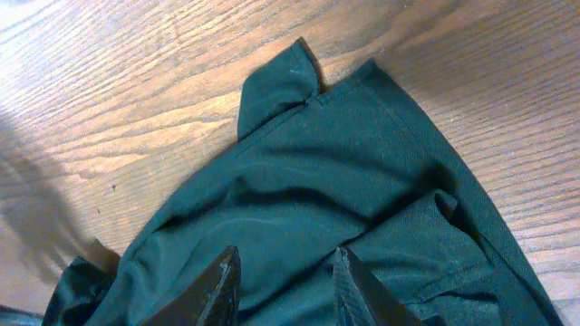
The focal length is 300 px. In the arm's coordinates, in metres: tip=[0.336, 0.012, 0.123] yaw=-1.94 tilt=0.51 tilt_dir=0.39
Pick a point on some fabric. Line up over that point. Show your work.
Fabric: at (343, 172)
Going straight down, the gripper lands at: (351, 199)
Error right in the image ~ -0.007 m
Error up in the image ~ 0.019 m
Image right, in the arm's axes = (cos(yaw), sin(yaw)) = (cos(-1.94), sin(-1.94)) = (-0.361, -0.933)
Image up, in the arm's axes = (-sin(yaw), cos(yaw)) = (0.933, -0.361)
Move = error right * image right + error up * image up = -0.007 * (-0.361, -0.933) + 0.019 * (0.933, -0.361) = (0.020, 0.000) m
Goal = tip + move = (0.336, 0.012) + (0.020, 0.000) = (0.356, 0.012) m
Length of the move = sqrt(0.020**2 + 0.000**2) = 0.02000 m
Already lined up (within 0.02 m)? 0.02000 >= 0.02, so no
